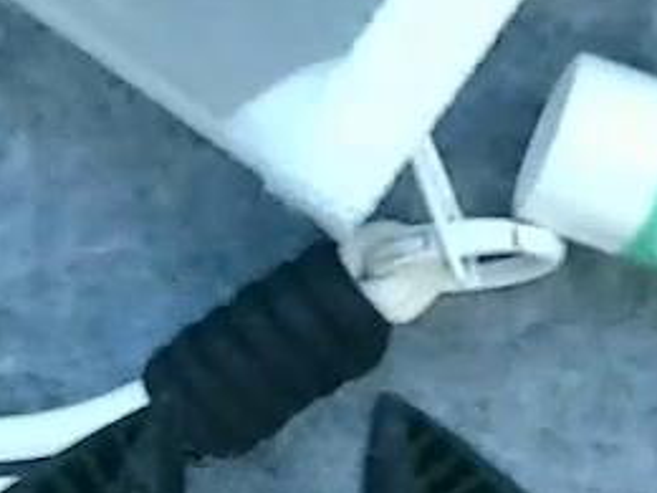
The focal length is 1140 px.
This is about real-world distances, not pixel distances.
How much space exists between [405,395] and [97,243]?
0.045 metres

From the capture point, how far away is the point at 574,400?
0.148 meters

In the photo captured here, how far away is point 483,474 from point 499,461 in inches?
1.37

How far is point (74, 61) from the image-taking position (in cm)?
14.2

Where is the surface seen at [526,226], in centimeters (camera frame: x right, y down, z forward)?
(2.4, -0.2, 13.7)

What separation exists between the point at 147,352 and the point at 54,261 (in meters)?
0.017

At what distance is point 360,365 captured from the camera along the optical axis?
5.67 inches

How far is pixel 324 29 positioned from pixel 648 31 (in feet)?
0.121

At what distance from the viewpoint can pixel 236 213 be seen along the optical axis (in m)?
0.144

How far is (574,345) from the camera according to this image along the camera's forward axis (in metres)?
0.146

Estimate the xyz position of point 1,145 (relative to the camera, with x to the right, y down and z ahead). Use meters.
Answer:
(-0.043, -0.013, 0.146)

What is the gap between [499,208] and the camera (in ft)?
0.473

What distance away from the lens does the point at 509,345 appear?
14.7 cm

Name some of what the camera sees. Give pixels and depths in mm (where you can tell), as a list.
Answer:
- black wrap [269, 347]: 141 mm
- ring [451, 251]

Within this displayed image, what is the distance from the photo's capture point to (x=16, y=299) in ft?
0.500
